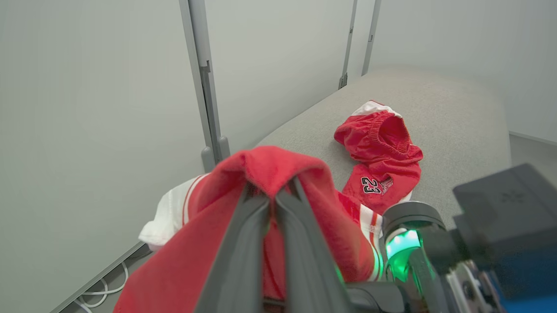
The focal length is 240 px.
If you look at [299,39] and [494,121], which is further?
[299,39]

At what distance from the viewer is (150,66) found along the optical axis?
0.538 metres

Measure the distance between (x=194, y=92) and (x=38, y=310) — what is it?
620mm

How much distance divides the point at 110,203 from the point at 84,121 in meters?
0.209

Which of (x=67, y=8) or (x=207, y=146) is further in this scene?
(x=207, y=146)

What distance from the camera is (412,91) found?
810mm

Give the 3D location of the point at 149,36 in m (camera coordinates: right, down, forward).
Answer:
(-0.287, -0.269, 0.514)

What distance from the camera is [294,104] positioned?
3.874 feet

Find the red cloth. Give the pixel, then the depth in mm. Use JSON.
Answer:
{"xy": [259, 170], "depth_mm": 86}

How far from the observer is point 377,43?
4.538 ft

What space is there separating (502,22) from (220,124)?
127.4cm

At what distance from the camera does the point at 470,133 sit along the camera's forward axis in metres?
0.588

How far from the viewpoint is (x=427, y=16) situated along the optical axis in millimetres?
1151

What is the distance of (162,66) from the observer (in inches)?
22.15

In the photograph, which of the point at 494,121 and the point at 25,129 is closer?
the point at 25,129

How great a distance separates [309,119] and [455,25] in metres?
1.006

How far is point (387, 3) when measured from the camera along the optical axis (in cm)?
124.3

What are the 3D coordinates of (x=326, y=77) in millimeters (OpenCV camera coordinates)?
(280, -463, 1376)
